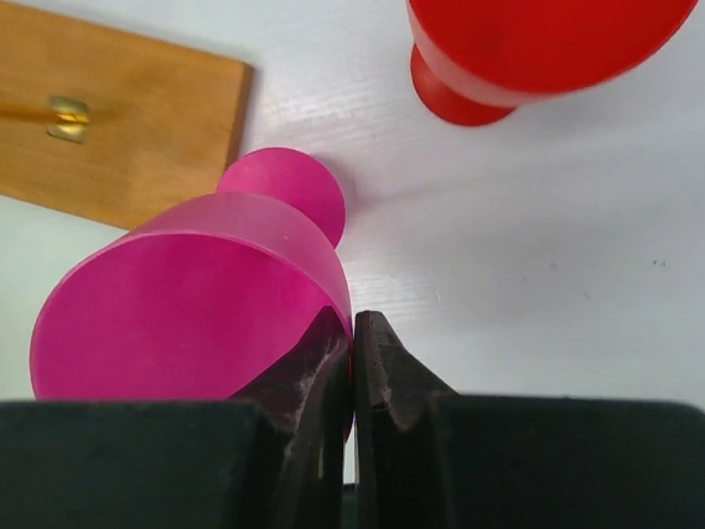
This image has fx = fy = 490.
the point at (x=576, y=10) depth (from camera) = 139 millimetres
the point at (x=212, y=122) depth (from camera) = 296 millimetres
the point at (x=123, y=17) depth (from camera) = 307 millimetres
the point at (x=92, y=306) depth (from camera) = 141 millimetres
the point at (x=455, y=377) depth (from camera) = 338 millimetres
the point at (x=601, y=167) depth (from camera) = 297 millimetres
